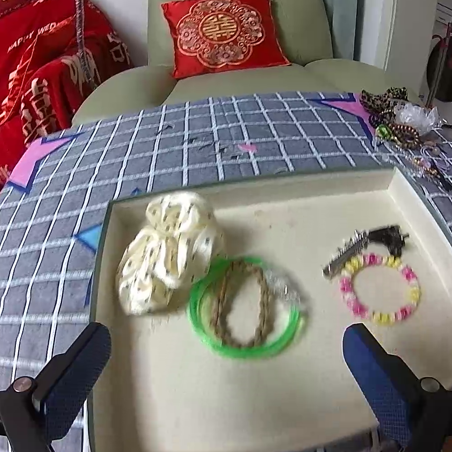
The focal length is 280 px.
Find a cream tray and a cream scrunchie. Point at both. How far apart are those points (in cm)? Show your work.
Cream tray: at (421, 219), depth ≈ 22.1 cm
Cream scrunchie: at (169, 248), depth ≈ 17.8 cm
Gap across the image ≈ 22.6 cm
Depth gap = 22.1 - 17.8 = 4.3 cm
Distance = √(gap across the image² + depth gap²) = √(22.6² + 4.3²) = 23.0 cm
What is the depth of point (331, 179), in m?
0.25
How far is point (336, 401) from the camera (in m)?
0.15
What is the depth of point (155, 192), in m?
0.24
